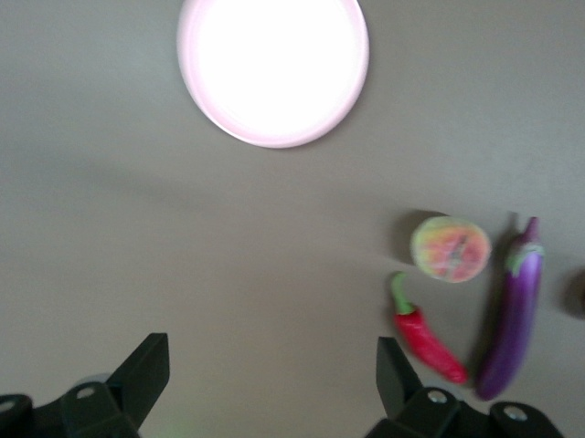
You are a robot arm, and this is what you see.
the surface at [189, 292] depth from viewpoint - 47.3 centimetres.
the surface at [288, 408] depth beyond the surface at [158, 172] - 7.5 centimetres.
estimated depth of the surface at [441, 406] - 9.9 centimetres.
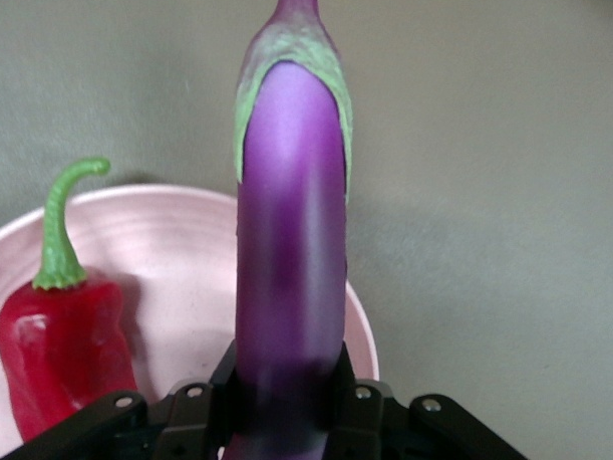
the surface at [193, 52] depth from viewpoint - 18.1 centimetres.
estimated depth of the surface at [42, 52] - 16.7 centimetres.
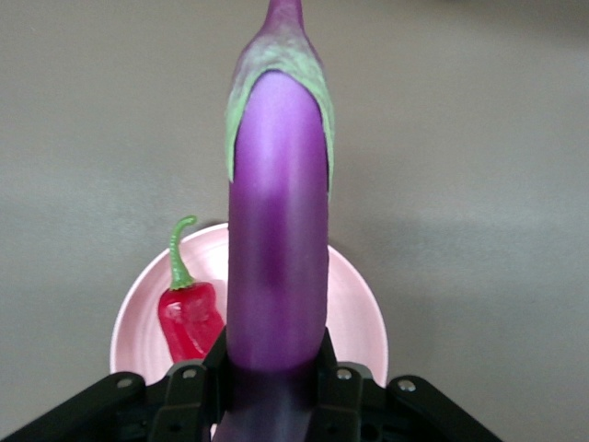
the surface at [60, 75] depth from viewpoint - 27.8 centimetres.
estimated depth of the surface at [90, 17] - 28.0 centimetres.
